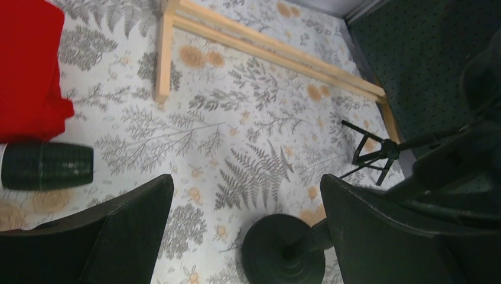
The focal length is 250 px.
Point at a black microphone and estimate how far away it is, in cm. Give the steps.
Position in the image: (46, 166)
Opposite edges: (46, 190), (48, 142)
Size in pixels = sqrt((48 - 46)^2 + (190 - 142)^2) = 48 px
Physical size ≈ 4.2 cm
Distance from the camera = focal length * physical size / size in pixels = 250 * 4.2 / 48 = 21.9 cm
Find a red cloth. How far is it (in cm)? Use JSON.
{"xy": [26, 71], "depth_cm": 22.5}
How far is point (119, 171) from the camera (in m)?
0.275
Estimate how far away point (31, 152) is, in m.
0.207
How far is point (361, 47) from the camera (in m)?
0.648
